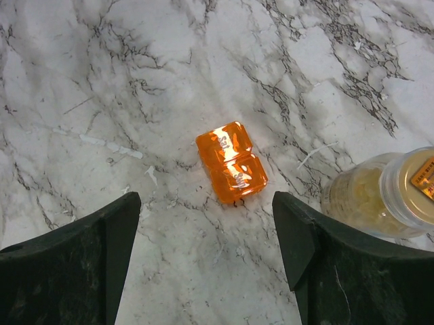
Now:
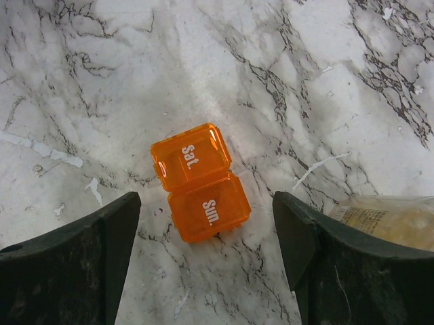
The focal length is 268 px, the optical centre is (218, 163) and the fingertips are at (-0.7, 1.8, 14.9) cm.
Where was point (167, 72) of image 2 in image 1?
[202, 90]
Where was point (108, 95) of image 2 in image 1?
[160, 108]
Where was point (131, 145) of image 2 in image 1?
[177, 141]
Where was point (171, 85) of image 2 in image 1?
[205, 99]
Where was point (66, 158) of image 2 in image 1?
[130, 152]
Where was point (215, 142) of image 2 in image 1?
[241, 134]
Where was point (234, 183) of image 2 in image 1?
[255, 161]
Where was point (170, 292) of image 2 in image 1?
[209, 248]
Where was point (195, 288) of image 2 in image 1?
[228, 244]
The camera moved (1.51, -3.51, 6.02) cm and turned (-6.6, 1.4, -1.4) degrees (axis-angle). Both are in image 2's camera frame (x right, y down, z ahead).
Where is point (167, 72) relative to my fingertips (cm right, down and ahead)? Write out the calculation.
Match in image 1: (202, 90)
Lens distortion: small
With the camera's turn undone = (202, 90) rotated by (6.6, -1.4, 1.4) degrees = (197, 55)
Parallax in x = 197 - 167 = 30 px
Pixels from centre = 197 - 218 = -21 px
Depth = (focal length * move right - pixels from centre * move ahead) / parallax = (268 * 1.51 - (-21) * 6.02) / 30 = (404.68 - (-126.42)) / 30 = 531.1 / 30 = 17.7 cm
Right of the camera = (x - centre x) * depth / focal length = (167 - 218) * 17.7 / 268 = -3.4 cm
Down from the camera = (y - centre y) * depth / focal length = (72 - 163) * 17.7 / 268 = -6.0 cm
Offset = (right, down, depth) - fingertips = (-3.4, -6.0, 17.7) - (-0.7, 1.8, 14.9) = (-2.7, -7.8, 2.8) cm
Would the fingertips close on that exact spot? no
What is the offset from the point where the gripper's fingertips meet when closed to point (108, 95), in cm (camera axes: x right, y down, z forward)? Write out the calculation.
Match in image 1: (160, 108)
Lens distortion: small
With the camera's turn undone = (160, 108) rotated by (6.6, -1.4, 1.4) degrees = (153, 73)
Parallax in x = 153 - 108 = 45 px
Pixels from centre = 153 - 218 = -65 px
Depth = (focal length * move right - pixels from centre * move ahead) / parallax = (268 * 1.51 - (-65) * 6.02) / 45 = (404.68 - (-391.3)) / 45 = 795.98 / 45 = 17.7 cm
Right of the camera = (x - centre x) * depth / focal length = (108 - 218) * 17.7 / 268 = -7.3 cm
Down from the camera = (y - centre y) * depth / focal length = (95 - 163) * 17.7 / 268 = -4.5 cm
Offset = (right, down, depth) - fingertips = (-7.3, -4.5, 17.7) - (-0.7, 1.8, 14.9) = (-6.6, -6.3, 2.8) cm
Would the fingertips close on that exact spot? no
